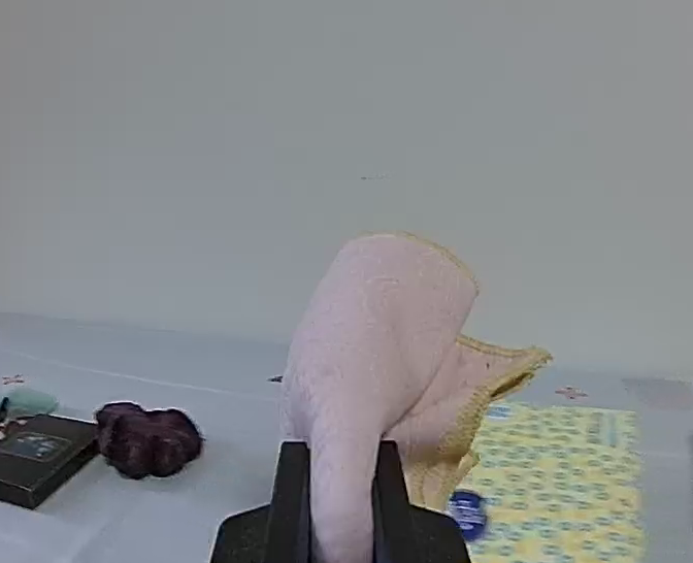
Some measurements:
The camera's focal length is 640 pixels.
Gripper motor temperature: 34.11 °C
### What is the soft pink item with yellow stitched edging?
It is a piece of cloth, such as a small towel or cleaning cloth.

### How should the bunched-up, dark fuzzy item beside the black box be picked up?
Pinch it gently from above

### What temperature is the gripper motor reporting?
The gripper motor is reporting 34.11 °C.

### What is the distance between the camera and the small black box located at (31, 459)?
275 mm from the camera.

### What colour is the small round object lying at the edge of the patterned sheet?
Dark blue

